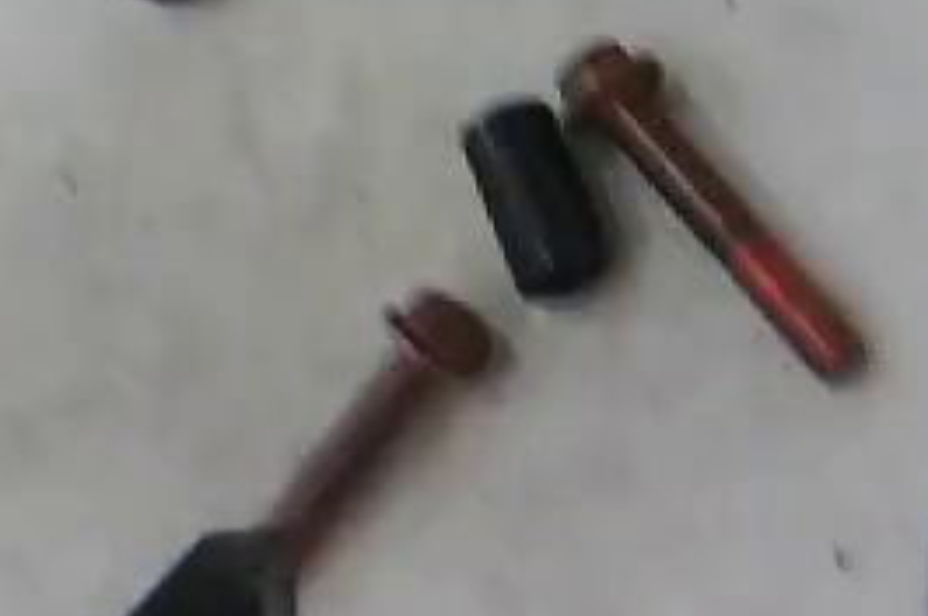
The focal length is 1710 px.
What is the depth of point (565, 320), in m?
0.297
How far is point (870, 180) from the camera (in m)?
0.281
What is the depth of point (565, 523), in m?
0.285
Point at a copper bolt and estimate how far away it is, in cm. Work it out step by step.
Pixel: (618, 89)
Edge pixels: (579, 54), (866, 351)
Apparent span = √((866 - 579)² + (351 - 54)²) = 413 px
Actual span ≈ 7.1 cm
Distance from the camera = focal length · actual span / apparent span = 1710 · 7.1 / 413 = 29.4 cm
